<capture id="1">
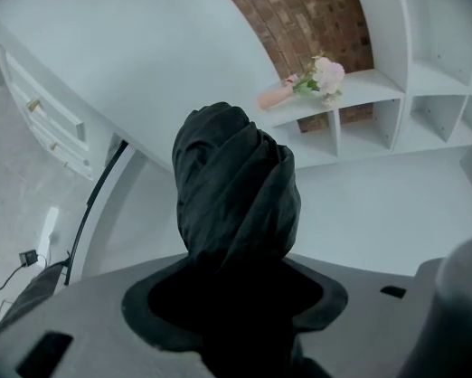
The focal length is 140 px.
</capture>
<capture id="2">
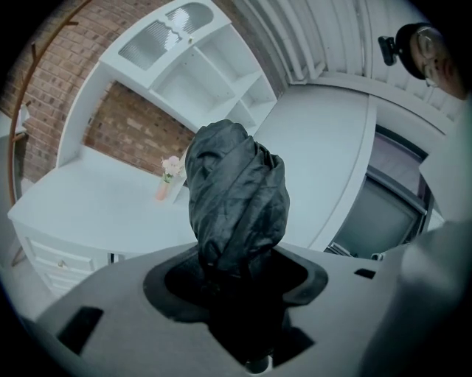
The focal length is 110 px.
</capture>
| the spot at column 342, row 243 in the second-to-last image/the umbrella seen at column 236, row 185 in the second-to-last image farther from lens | The spot at column 342, row 243 in the second-to-last image. |
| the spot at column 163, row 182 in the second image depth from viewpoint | 61 centimetres. |
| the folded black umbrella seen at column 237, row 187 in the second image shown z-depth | 9 centimetres. |
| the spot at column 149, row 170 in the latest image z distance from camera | 73 centimetres. |
